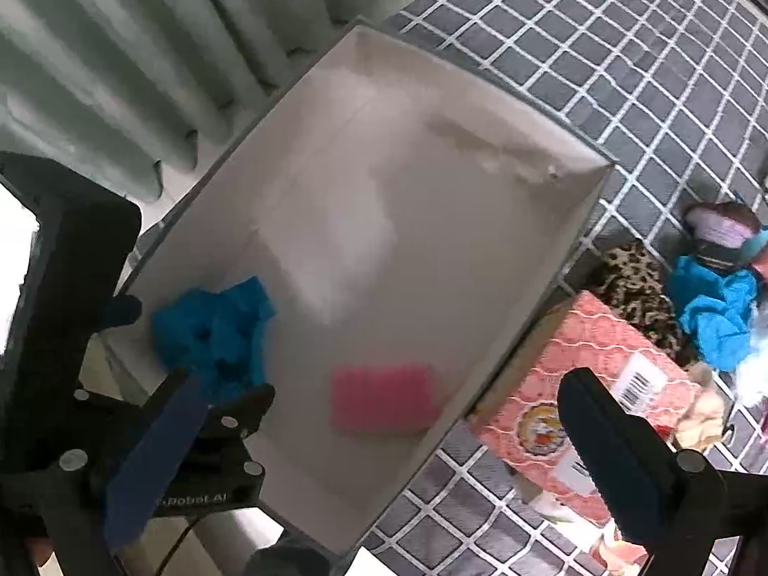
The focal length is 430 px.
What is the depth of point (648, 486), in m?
0.062
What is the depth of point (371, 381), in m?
0.290
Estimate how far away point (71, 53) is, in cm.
52.8
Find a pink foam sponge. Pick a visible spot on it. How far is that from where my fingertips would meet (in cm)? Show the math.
Where the fingertips would meet: pixel (385, 364), depth ≈ 12.9 cm
Pink foam sponge: pixel (371, 400), depth ≈ 28.5 cm
Forward = object depth − fingertip depth = 28.5 − 12.9 = 15.6 cm
Right of the fingertips ≈ -0.8 cm
Down from the fingertips ≈ 7.1 cm
Straight-line distance = √(forward² + right² + down²) = √(15.6² + (-0.8)² + 7.1²) = 17.2 cm
